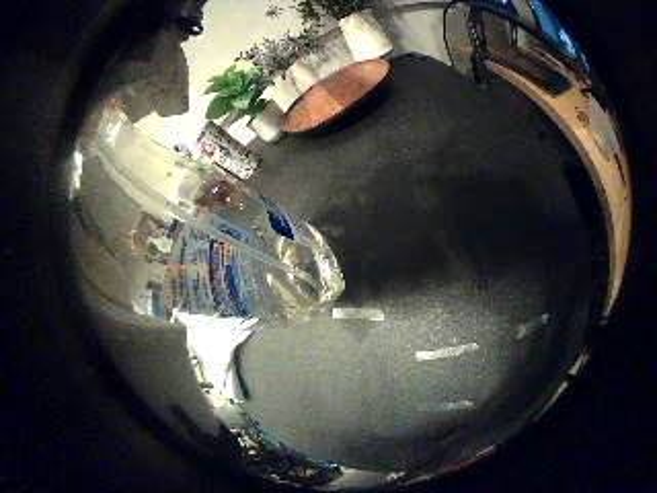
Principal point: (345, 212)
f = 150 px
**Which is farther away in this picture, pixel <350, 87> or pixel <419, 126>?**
Looks like pixel <350, 87>.

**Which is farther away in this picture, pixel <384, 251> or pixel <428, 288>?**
Looks like pixel <384, 251>.

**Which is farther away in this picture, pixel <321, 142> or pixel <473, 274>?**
Looks like pixel <321, 142>.

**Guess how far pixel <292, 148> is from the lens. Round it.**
Depth: 31 centimeters.

